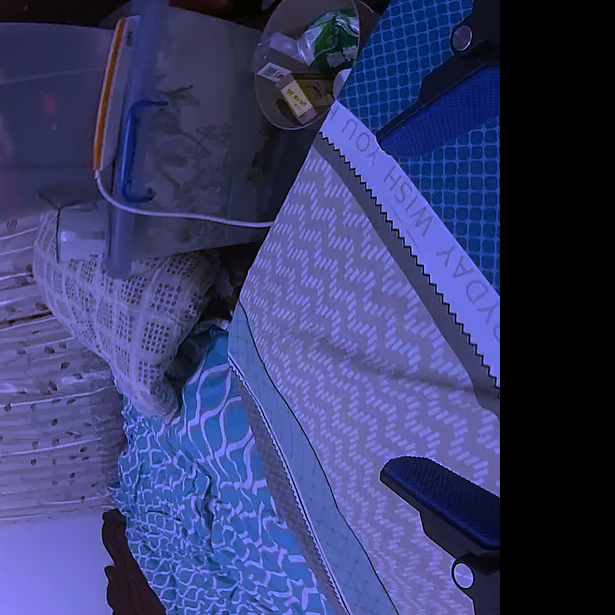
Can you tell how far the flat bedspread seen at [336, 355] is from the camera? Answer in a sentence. The z-distance from the camera to the flat bedspread seen at [336, 355] is 0.397 m.
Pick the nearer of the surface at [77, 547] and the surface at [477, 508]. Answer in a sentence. From the camera's viewpoint, the closer of the surface at [77, 547] and the surface at [477, 508] is the surface at [477, 508].
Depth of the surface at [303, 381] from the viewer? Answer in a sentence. The surface at [303, 381] has a depth from the camera of 0.462 m.
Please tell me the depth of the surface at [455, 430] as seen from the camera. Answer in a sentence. The camera sees the surface at [455, 430] at a depth of 0.271 m.
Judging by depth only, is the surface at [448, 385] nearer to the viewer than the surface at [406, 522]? Yes.
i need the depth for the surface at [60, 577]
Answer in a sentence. The depth at the surface at [60, 577] is 1.618 m.
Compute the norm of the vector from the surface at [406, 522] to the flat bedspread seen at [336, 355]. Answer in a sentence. The distance of the surface at [406, 522] from the flat bedspread seen at [336, 355] is about 0.205 m.
